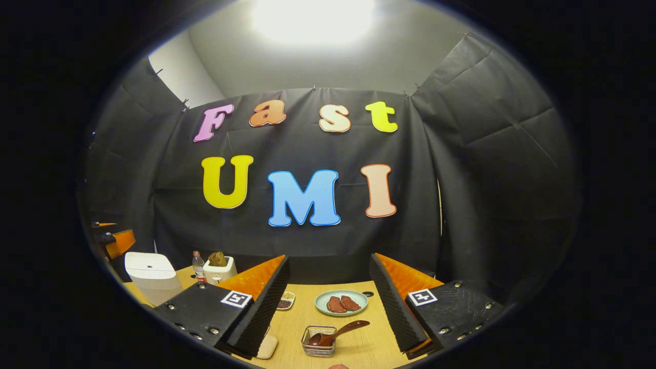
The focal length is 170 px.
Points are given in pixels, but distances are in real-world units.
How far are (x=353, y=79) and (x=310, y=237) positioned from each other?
2.607m

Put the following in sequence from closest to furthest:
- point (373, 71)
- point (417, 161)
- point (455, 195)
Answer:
point (455, 195) < point (417, 161) < point (373, 71)

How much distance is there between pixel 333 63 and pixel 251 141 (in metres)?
2.112

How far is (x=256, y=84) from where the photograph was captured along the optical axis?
2.258m

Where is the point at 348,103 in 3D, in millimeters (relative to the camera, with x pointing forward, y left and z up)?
(1018, -137, 662)

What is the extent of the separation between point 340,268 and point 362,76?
9.007 feet

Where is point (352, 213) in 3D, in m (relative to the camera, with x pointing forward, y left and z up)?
(0.809, -0.118, -0.147)

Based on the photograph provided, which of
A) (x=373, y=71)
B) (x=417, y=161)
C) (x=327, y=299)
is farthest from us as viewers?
(x=373, y=71)

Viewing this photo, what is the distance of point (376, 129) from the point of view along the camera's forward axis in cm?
96.8

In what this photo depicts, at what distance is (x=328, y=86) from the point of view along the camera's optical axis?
229.1 centimetres

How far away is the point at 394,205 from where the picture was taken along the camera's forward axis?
84.0cm

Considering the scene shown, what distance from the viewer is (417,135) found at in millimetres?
932

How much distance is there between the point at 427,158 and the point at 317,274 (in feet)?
3.176

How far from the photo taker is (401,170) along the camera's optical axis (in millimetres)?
903

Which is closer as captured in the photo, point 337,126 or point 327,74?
point 337,126

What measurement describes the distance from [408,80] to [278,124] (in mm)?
2303

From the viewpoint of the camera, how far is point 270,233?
29.51 inches

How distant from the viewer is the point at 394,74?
70.14 inches

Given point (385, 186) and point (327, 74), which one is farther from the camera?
point (327, 74)

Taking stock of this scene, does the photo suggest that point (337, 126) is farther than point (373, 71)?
No

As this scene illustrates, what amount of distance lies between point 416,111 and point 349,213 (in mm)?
988

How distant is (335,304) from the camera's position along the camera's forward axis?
45.1 cm

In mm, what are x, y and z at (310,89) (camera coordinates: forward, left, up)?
(1010, 133, 806)
